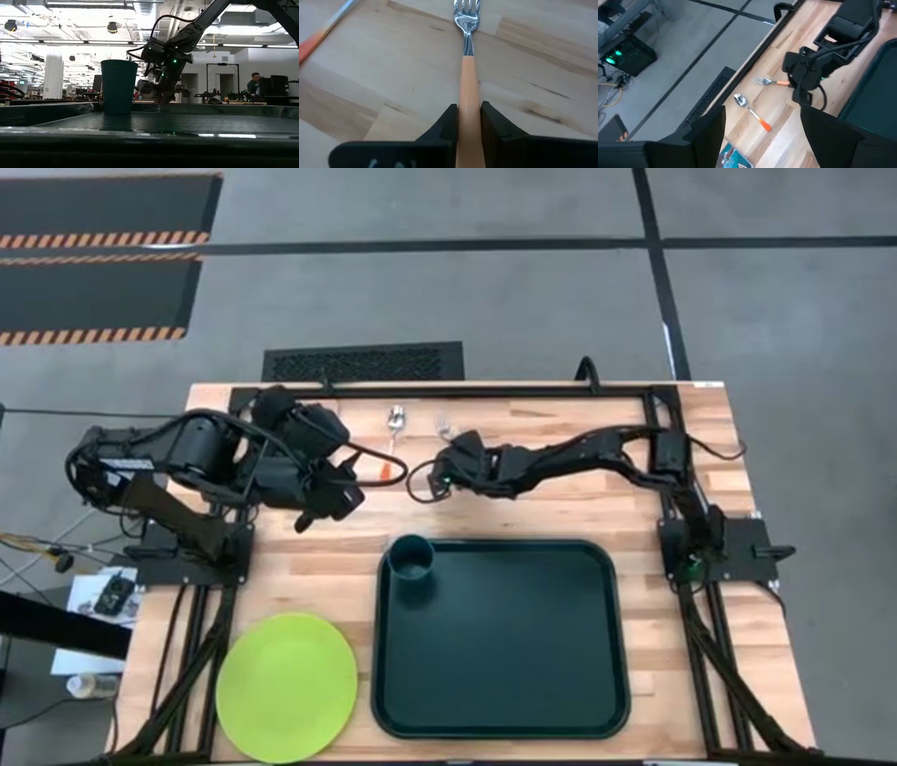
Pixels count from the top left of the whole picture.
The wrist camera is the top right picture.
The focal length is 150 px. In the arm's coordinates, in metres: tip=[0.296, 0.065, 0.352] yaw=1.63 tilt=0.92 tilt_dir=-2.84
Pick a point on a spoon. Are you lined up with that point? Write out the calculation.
Spoon: pixel (750, 111)
Where the gripper would land if lowered vertically: (793, 157)
Gap right in the image ≈ -0.123 m
Gap up in the image ≈ 0.150 m
Image right, in the arm's axes = (cos(yaw), sin(yaw)) = (cos(1.63), sin(1.63)) = (-0.059, 0.998)
Image up, in the arm's axes = (-sin(yaw), cos(yaw)) = (-0.998, -0.059)
Move = gap right × image right + gap up × image up = -0.123 × (-0.059, 0.998) + 0.150 × (-0.998, -0.059) = (-0.142, -0.132) m
Target = tip + move = (0.296, 0.065) + (-0.142, -0.132) = (0.154, -0.067) m
Distance to move = √((-0.142)² + (-0.132)²) = 0.194 m
Lined up (within 0.02 m)? 0.194 ≥ 0.02, so no
